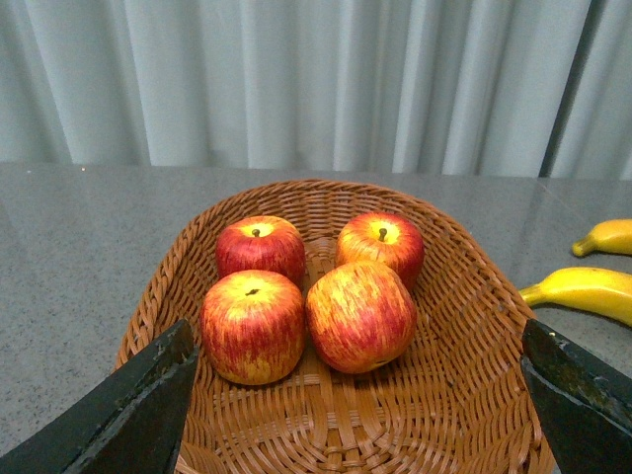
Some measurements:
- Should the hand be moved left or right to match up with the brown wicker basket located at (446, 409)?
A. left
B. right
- B
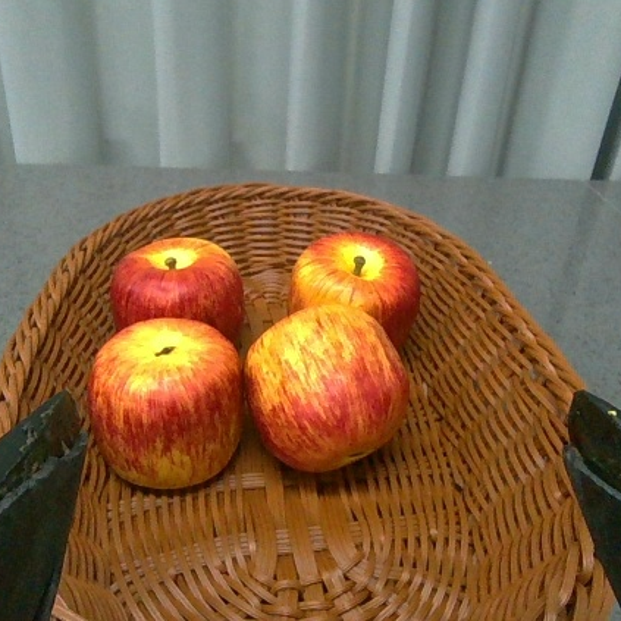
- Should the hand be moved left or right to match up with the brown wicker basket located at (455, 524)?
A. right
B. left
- A
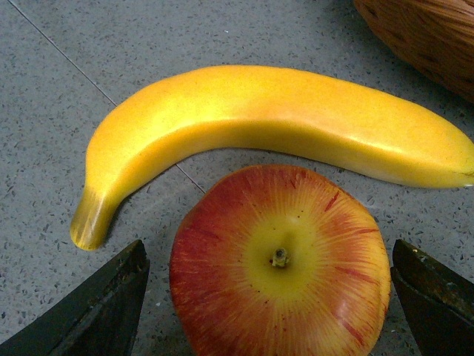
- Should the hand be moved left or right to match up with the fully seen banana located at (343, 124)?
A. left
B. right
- B
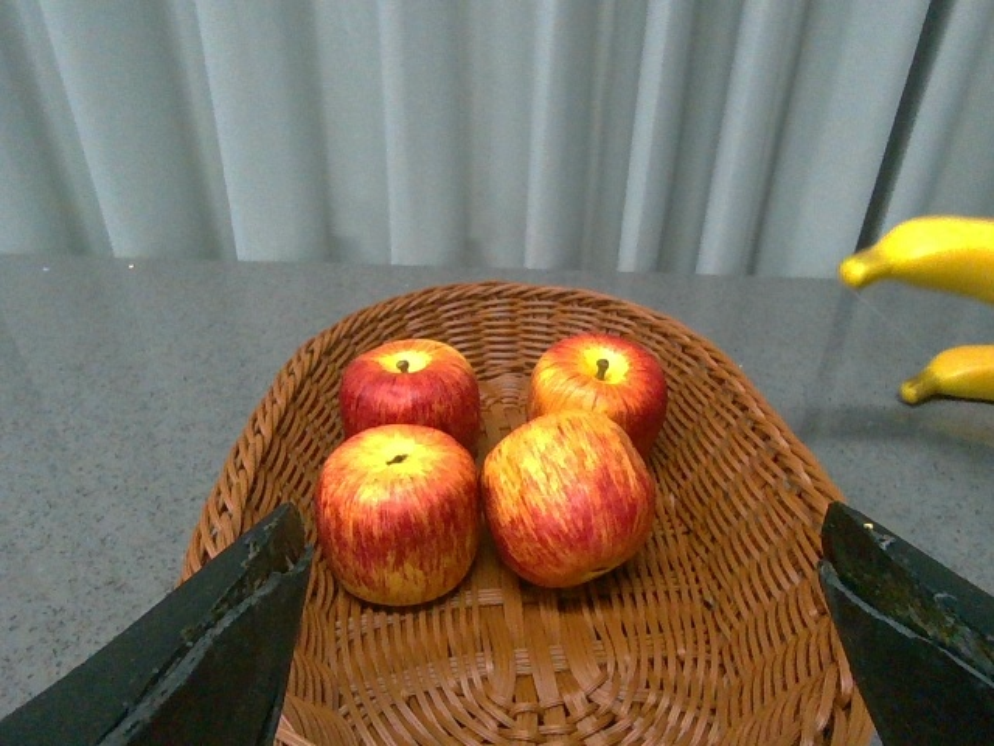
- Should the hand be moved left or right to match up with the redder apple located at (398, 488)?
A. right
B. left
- B
